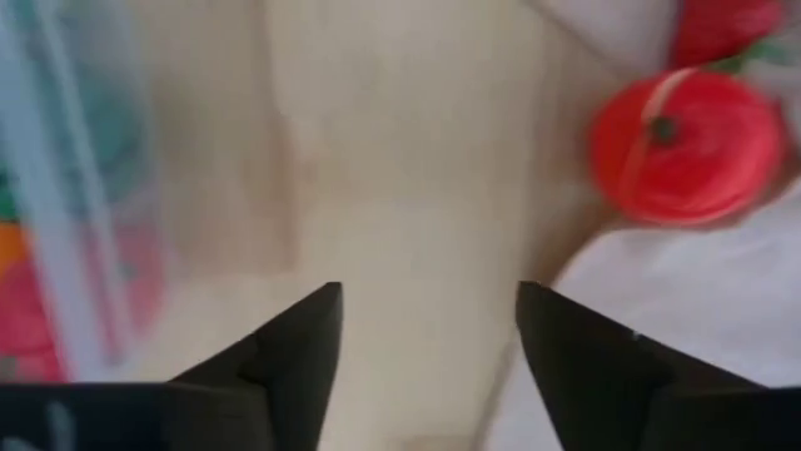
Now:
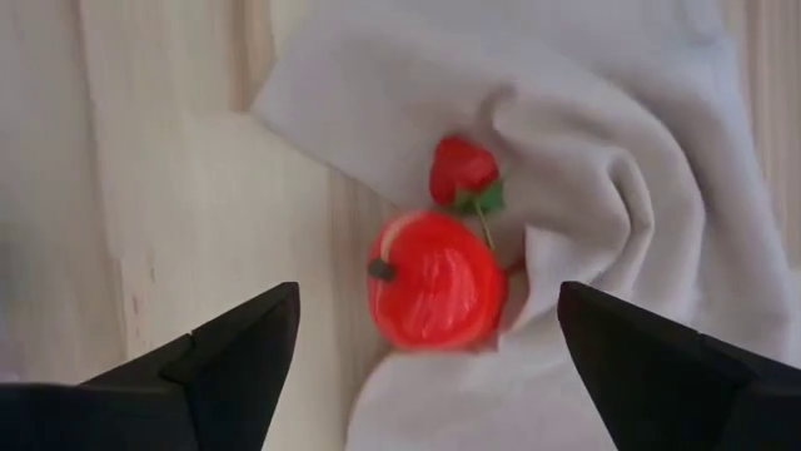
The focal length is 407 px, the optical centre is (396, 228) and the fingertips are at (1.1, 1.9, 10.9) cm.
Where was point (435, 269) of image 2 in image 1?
[724, 130]
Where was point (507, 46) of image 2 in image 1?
out of view
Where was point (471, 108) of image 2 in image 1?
out of view
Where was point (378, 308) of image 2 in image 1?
[634, 180]
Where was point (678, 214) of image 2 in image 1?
out of view
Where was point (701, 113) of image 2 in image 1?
out of view
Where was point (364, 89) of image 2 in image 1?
out of view
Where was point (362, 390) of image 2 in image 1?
[568, 265]
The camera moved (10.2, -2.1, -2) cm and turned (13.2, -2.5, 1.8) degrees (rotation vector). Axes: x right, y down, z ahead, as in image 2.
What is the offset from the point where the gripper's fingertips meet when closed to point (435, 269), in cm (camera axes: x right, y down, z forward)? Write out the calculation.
Same point in image 1: (724, 130)
Lens distortion: small
With the camera's turn undone = (724, 130) rotated by (-13.2, 2.5, -1.8) degrees = (741, 213)
Disparity in x = 741 - 435 = 306 px
Pixels from centre = 741 - 396 = 345 px
Depth = (focal length × move right - pixels from centre × move ahead) / disparity = (407 × 10.2 - 345 × (-2)) / 306 = (4151.4 - (-690)) / 306 = 4841.4 / 306 = 15.8 cm
Right of the camera = (x - centre x) × depth / focal length = (435 - 396) × 15.8 / 407 = 1.5 cm
Down from the camera = (y - centre y) × depth / focal length = (269 - 228) × 15.8 / 407 = 1.6 cm
Offset = (right, down, depth) - fingertips = (1.5, 1.6, 15.8) - (1.1, 1.9, 10.9) = (0.4, -0.3, 4.9) cm
If I closed now, would that point be between the fingertips? no
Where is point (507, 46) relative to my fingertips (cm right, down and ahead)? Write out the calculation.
Same point in image 1: out of view, so can't triangulate
Depth by eye ≈ 17.2 cm
Right of the camera = (x - centre x) × depth / focal length = (507 - 396) × 17.2 / 407 = 4.7 cm
Down from the camera = (y - centre y) × depth / focal length = (46 - 228) × 17.2 / 407 = -7.7 cm
Offset = (right, down, depth) - fingertips = (4.7, -7.7, 17.2) - (1.1, 1.9, 10.9) = (3.6, -9.6, 6.3) cm
If I closed now, would that point be between the fingertips? no
